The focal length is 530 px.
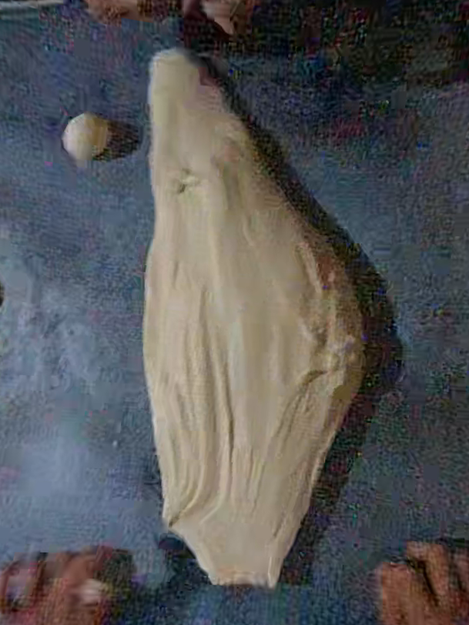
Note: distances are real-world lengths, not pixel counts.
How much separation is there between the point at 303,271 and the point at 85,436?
0.247 m

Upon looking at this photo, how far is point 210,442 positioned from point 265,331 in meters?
0.107

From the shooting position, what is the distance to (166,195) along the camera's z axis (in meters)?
0.517

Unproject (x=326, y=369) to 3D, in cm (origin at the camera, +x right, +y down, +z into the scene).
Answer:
(7.9, 5.0, 45.5)

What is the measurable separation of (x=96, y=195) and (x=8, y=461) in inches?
10.58

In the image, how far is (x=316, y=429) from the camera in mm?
452

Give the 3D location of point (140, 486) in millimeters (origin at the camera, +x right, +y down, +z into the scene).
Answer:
(-85, 157, 473)

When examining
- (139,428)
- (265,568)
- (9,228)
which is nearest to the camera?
(265,568)

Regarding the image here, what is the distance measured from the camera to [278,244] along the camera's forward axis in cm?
47.7

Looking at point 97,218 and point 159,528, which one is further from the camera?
point 97,218

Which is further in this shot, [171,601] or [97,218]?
[97,218]

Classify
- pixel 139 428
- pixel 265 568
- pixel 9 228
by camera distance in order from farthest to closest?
pixel 9 228
pixel 139 428
pixel 265 568

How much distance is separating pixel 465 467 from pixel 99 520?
1.070 ft

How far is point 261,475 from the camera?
445mm

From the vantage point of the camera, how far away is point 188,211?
500 mm

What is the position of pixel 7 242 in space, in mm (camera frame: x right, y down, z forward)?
(-223, -67, 532)

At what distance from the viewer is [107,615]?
439 millimetres

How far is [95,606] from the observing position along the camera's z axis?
0.439 metres

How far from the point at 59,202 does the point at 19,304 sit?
11.0 cm

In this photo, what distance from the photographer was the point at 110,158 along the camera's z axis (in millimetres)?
550

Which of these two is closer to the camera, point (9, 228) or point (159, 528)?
point (159, 528)

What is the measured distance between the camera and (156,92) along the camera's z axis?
1.799 feet

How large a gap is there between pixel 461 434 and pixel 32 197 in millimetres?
471
